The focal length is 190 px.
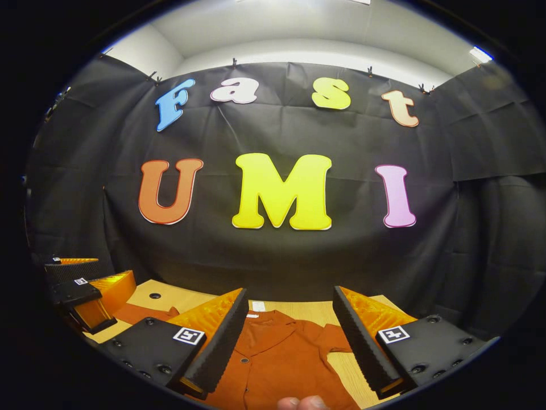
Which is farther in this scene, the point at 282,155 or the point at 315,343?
the point at 282,155

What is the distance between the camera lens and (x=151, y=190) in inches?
25.49

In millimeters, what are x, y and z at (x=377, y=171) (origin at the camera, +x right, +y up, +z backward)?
(442, 165, -677)

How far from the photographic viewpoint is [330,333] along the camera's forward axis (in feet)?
1.312

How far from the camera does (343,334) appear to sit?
384 millimetres

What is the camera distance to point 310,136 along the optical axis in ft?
2.323

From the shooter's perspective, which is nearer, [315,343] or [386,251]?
[315,343]

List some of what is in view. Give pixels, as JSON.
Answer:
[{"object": "garment", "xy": [278, 359]}]

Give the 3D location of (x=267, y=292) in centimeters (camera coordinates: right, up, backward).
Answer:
(-2.9, -39.7, -65.7)

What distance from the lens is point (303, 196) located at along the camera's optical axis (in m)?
0.668

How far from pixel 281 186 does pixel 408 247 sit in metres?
0.647

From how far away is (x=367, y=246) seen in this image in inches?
25.41

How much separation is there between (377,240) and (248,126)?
766 millimetres

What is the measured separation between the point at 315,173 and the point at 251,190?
0.257 metres

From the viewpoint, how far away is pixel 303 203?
66.5 cm

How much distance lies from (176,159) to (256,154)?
341 mm

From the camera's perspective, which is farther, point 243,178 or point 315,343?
point 243,178

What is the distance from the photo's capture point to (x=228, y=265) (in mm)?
654
